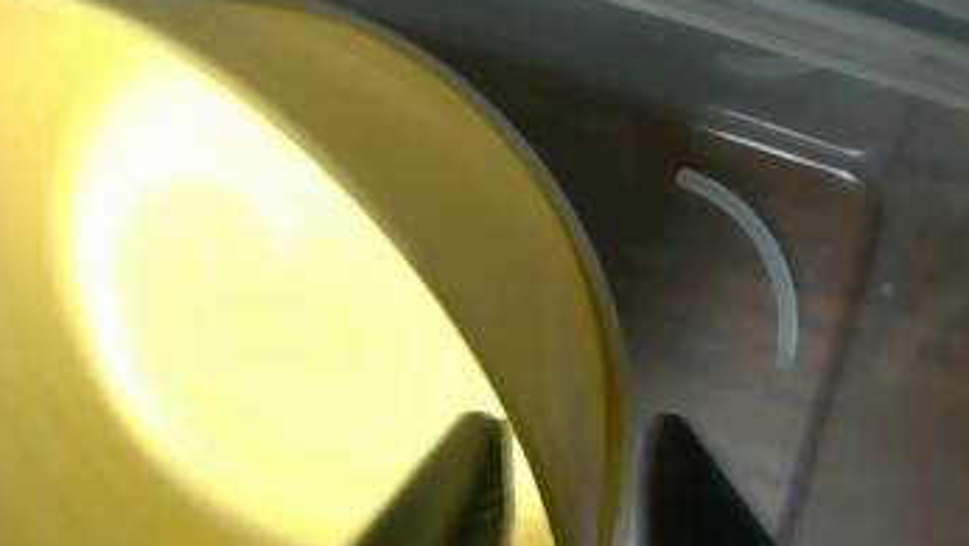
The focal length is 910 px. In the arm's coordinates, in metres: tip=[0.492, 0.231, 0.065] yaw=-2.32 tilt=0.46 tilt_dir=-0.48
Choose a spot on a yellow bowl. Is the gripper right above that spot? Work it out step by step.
Yellow bowl: pixel (141, 247)
Where the gripper would land: (618, 354)
Error right in the image ≈ -0.071 m
Error up in the image ≈ 0.022 m
Image right, in the arm's axes = (cos(yaw), sin(yaw)) = (cos(-2.32), sin(-2.32)) = (-0.681, -0.732)
Image up, in the arm's axes = (-sin(yaw), cos(yaw)) = (0.732, -0.681)
Move = error right × image right + error up × image up = -0.071 × (-0.681, -0.732) + 0.022 × (0.732, -0.681) = (0.064, 0.037) m
Target = tip + move = (0.492, 0.231) + (0.064, 0.037) = (0.556, 0.268) m
Distance to move = √(0.064² + 0.037²) = 0.074 m
Lined up (within 0.02 m)? 0.074 ≥ 0.02, so no
